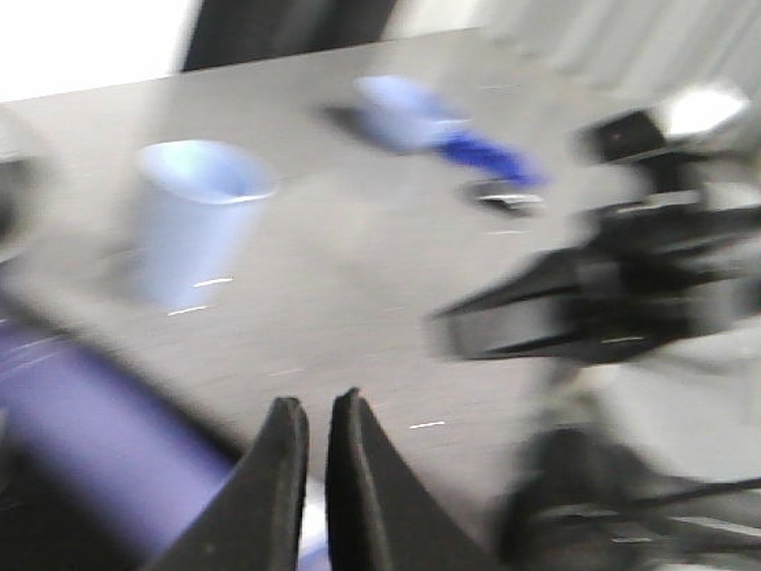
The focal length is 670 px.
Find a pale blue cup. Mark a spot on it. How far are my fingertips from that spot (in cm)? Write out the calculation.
Where the fingertips would meet: pixel (319, 446), depth ~ 11.6 cm
Pale blue cup: pixel (191, 214), depth ~ 46.4 cm
Forward = object depth - fingertip depth = 46.4 - 11.6 = 34.8 cm
Right of the fingertips ~ -8.9 cm
Down from the fingertips ~ -6.0 cm
Distance = sqrt(forward**2 + right**2 + down**2) = sqrt(34.8**2 + (-8.9)**2 + (-6.0)**2) = 36.4 cm
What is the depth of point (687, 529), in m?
0.41
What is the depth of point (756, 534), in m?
0.40
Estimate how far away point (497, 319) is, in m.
0.32
